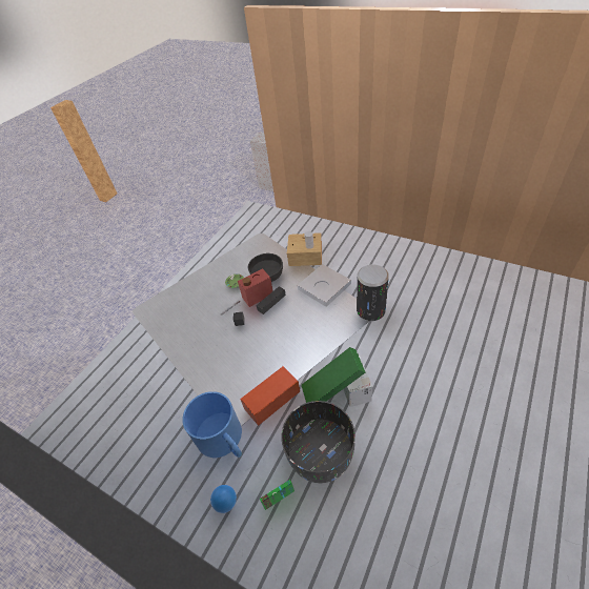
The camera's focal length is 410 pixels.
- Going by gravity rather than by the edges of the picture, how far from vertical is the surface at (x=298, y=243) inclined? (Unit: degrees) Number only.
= 89
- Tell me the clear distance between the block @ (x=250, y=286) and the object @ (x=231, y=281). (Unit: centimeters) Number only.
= 3.4
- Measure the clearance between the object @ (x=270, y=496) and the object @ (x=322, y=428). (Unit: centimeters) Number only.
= 1.9
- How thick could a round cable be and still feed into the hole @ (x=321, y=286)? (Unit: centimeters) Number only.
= 3.7
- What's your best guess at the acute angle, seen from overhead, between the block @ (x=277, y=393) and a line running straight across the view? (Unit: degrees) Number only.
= 40
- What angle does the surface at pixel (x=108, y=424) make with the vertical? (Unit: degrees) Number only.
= 90
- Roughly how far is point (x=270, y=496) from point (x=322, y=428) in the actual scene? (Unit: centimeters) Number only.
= 16.0
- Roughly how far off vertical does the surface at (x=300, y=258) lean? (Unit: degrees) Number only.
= 2
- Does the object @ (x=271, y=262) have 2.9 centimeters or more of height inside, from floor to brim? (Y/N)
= N
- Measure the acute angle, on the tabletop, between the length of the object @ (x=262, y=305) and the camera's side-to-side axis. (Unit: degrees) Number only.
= 48
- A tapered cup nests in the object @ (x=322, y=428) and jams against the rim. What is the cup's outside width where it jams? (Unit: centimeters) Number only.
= 12.2
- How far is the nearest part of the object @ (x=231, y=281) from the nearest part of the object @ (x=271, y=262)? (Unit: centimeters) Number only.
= 1.8
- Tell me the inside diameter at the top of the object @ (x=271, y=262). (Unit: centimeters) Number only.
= 8.6
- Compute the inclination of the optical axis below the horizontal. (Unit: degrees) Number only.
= 47
